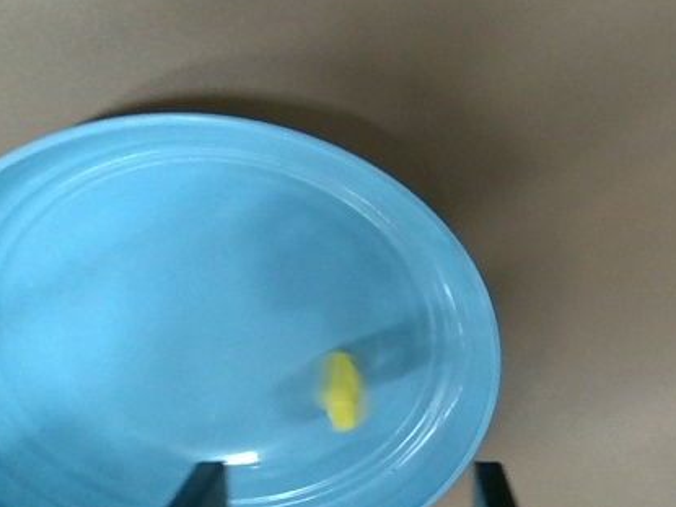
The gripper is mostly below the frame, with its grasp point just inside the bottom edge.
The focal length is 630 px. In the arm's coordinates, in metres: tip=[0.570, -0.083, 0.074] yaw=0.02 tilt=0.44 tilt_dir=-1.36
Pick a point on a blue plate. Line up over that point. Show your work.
Blue plate: pixel (59, 294)
Going straight down, the gripper lands at: (340, 319)
Offset right in the picture: about -0.095 m
Offset up in the picture: about 0.019 m
Picture right, in the arm's axes = (cos(yaw), sin(yaw)) = (cos(0.02), sin(0.02)) = (1.000, 0.020)
Picture up, in the arm's axes = (-sin(yaw), cos(yaw)) = (-0.020, 1.000)
Move = offset right * picture right + offset up * picture up = -0.095 * (1.000, 0.020) + 0.019 * (-0.020, 1.000) = (-0.095, 0.017) m
New position = tip + move = (0.570, -0.083) + (-0.095, 0.017) = (0.475, -0.066) m
Distance to move = sqrt((-0.095)^2 + 0.017^2) = 0.097 m
Lined up to begin with (within 0.02 m)? 0.097 >= 0.02, so no
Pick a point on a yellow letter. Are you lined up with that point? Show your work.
Yellow letter: pixel (342, 392)
Going straight down, the gripper lands at: (340, 319)
Offset right in the picture: about -0.001 m
Offset up in the picture: about -0.028 m
Picture right, in the arm's axes = (cos(yaw), sin(yaw)) = (cos(0.02), sin(0.02)) = (1.000, 0.020)
Picture up, in the arm's axes = (-sin(yaw), cos(yaw)) = (-0.020, 1.000)
Move = offset right * picture right + offset up * picture up = -0.001 * (1.000, 0.020) + (-0.028) * (-0.020, 1.000) = (0.000, -0.028) m
New position = tip + move = (0.570, -0.083) + (0.000, -0.028) = (0.570, -0.111) m
Distance to move = sqrt(0.000^2 + (-0.028)^2) = 0.028 m
Lined up (within 0.02 m)? 0.028 >= 0.02, so no
